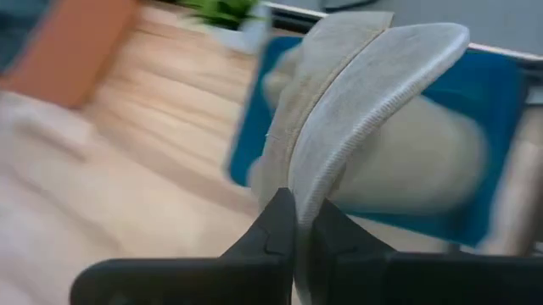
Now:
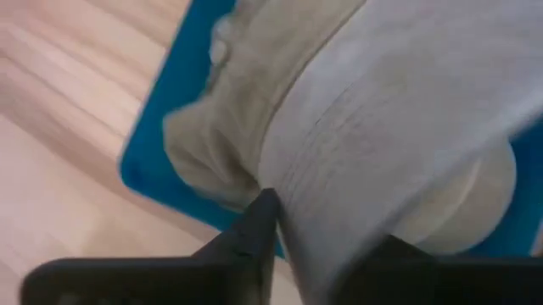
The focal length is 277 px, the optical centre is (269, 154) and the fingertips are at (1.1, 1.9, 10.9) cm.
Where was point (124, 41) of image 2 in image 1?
[214, 105]
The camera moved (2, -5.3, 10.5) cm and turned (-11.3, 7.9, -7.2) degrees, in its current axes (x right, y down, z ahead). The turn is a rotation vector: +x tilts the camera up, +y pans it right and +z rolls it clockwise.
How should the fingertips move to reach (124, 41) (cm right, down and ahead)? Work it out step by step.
Match in image 1: (214, 105)
Lens distortion: small
Without the rotation = (214, 105) rotated by (11.3, -7.9, 7.2) degrees = (179, 33)
Shift in x = 179 - 124 = 55 px
Pixels from centre = 179 - 269 = -90 px
Depth = (focal length * move right - pixels from centre * move ahead) / shift = (277 * 2 - (-90) * 10.5) / 55 = (554 - (-945)) / 55 = 1499 / 55 = 27.3 cm
Right of the camera ~ -14.5 cm
Down from the camera ~ -11.2 cm
Offset = (right, down, depth) - fingertips = (-14.5, -11.2, 27.3) - (1.1, 1.9, 10.9) = (-15.6, -13.1, 16.4) cm
Between the fingers? no
